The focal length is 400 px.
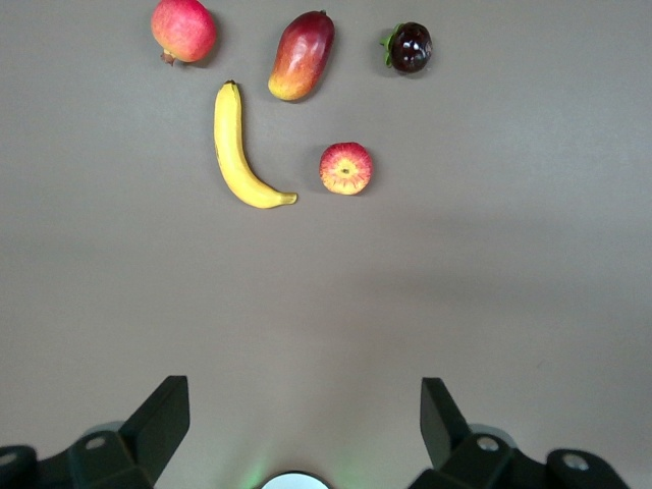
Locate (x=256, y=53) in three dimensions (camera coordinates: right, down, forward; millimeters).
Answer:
(-105, -281, 564)

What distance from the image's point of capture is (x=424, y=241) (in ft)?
2.02

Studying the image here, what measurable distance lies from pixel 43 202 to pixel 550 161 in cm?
78.5

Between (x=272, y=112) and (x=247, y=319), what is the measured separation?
0.33m

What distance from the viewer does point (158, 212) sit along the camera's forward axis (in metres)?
0.62

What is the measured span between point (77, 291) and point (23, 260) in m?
0.10

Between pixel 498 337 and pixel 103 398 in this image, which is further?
pixel 103 398

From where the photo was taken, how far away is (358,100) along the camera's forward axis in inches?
22.56

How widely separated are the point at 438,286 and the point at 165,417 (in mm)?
550

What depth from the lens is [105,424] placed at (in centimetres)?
70.8

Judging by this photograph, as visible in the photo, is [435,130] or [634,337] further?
[634,337]

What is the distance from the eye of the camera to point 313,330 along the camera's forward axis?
2.144ft

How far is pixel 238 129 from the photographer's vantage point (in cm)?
56.6

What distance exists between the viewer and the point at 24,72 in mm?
578

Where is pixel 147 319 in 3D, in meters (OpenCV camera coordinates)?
(-0.305, 0.118, 0.659)

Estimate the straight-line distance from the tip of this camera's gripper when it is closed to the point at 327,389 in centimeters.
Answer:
54.4

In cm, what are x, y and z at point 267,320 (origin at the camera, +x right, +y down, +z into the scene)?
(-10.2, 11.8, 65.3)

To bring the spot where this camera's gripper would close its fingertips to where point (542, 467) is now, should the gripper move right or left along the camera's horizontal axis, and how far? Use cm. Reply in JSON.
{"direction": "right", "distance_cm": 6.6}

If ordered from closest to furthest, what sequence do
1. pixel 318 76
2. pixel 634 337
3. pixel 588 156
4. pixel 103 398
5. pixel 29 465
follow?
pixel 29 465 < pixel 318 76 < pixel 588 156 < pixel 634 337 < pixel 103 398

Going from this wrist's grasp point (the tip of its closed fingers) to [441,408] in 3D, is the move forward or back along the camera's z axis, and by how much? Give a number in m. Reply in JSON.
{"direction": "back", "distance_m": 0.039}

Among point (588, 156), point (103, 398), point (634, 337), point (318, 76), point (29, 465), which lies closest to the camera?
point (29, 465)

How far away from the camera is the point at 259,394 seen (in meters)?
0.68

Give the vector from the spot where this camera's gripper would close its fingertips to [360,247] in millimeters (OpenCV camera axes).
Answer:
(59, -65, 456)

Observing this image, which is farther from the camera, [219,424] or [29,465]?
[219,424]

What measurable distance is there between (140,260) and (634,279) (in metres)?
0.79

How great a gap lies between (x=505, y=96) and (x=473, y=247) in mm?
224

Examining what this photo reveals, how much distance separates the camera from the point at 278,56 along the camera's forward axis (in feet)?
1.72
